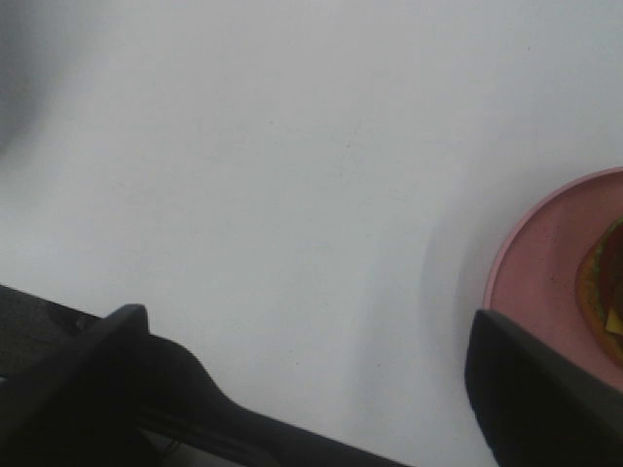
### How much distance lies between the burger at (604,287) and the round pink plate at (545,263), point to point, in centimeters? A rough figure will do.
5 cm

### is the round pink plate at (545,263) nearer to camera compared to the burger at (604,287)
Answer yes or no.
no

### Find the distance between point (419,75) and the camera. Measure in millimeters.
355 mm

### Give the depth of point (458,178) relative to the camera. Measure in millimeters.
338 mm

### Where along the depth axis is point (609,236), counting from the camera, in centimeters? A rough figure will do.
28 cm

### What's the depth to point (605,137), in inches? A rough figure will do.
13 in

